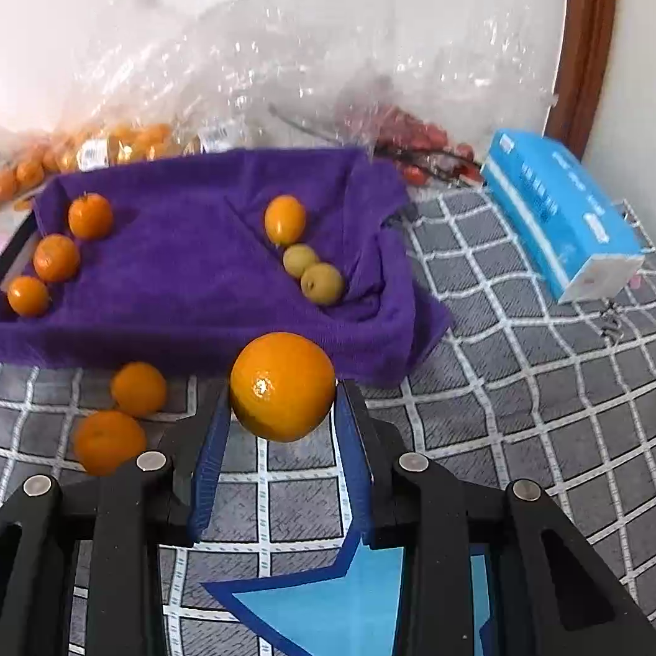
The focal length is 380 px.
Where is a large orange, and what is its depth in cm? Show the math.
Position in the image: (283, 386)
Edge pixels: (257, 435), (305, 338)
Size in pixels = √((305 - 257)² + (435 - 338)²) = 108 px
Actual size ≈ 3.3 cm
Distance from the camera = focal length × actual size / size in pixels = 380 × 3.3 / 108 = 11.6 cm
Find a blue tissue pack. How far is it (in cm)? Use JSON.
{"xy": [587, 252], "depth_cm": 19.5}
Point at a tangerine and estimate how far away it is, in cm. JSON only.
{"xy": [56, 255], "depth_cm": 26.8}
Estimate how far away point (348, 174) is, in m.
0.320
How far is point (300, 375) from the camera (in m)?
0.108
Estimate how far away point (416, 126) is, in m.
0.370
